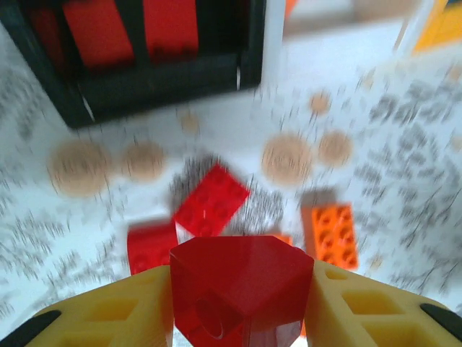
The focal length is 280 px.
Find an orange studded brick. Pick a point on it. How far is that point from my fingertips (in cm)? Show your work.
Where the fingertips would meet: at (238, 277), depth ≈ 9.4 cm
Orange studded brick: at (333, 235), depth ≈ 20.0 cm
Forward = object depth - fingertip depth = 20.0 - 9.4 = 10.6 cm
Right of the fingertips ≈ 7.0 cm
Down from the fingertips ≈ 0.9 cm
Total distance = √(forward² + right² + down²) = √(10.6² + 7.0² + 0.9²) = 12.7 cm
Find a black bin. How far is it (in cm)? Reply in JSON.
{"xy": [159, 83], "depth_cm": 16.1}
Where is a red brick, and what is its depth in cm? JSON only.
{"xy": [238, 289], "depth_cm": 7.3}
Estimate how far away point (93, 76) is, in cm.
15.2
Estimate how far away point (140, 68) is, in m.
0.156
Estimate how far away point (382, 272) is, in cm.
22.8
